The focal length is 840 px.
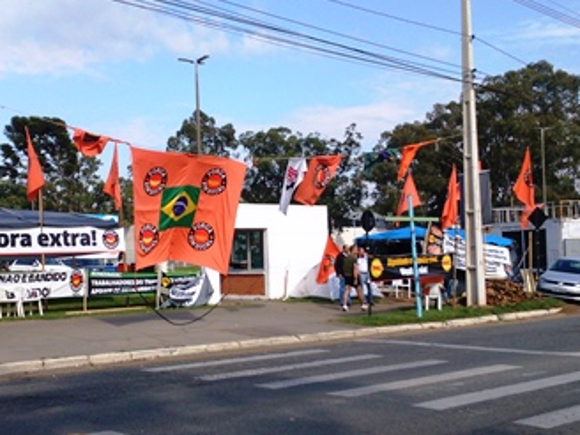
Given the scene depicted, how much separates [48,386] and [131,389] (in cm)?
126

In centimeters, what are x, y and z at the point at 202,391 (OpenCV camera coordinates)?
(-108, 216, 1036)

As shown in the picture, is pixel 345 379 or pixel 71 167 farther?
pixel 71 167

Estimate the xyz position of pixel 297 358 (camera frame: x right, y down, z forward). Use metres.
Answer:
(0.13, 2.36, 14.10)

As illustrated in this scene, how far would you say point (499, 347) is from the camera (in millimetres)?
15519

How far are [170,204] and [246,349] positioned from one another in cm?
326

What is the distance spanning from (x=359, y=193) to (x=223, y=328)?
39.7m

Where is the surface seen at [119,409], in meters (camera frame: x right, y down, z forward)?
(-1.87, 2.10, 9.14)

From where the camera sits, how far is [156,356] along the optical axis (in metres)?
14.4

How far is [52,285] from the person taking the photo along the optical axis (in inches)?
804

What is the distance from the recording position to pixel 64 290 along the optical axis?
20613 millimetres

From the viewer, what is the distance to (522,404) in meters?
9.68

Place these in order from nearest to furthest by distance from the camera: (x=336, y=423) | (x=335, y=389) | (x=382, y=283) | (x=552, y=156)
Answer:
(x=336, y=423)
(x=335, y=389)
(x=382, y=283)
(x=552, y=156)

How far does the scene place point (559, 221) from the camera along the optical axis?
47689 millimetres

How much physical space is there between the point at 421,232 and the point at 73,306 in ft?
46.4

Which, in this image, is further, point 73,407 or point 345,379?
point 345,379

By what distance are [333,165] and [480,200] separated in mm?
4218

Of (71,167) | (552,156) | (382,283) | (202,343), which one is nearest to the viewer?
(202,343)

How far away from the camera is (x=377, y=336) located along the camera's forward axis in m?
18.1

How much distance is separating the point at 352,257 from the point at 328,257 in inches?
83.0

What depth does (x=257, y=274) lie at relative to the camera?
25.7 m

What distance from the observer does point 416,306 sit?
74.8 feet

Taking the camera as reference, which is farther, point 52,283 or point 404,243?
point 404,243
